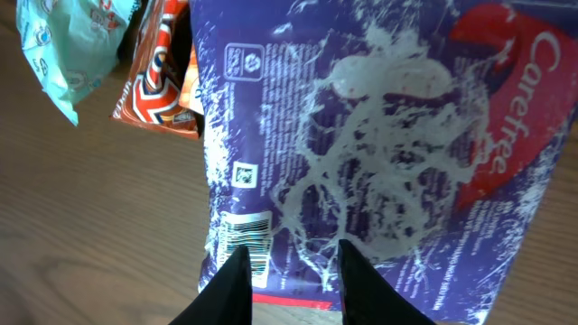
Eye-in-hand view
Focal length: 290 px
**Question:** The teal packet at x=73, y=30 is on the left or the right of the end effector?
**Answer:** Left

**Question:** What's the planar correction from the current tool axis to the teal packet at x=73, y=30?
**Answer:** 11.1 cm to the left, 7.1 cm up

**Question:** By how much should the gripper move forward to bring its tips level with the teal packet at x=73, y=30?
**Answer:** 9.3 cm

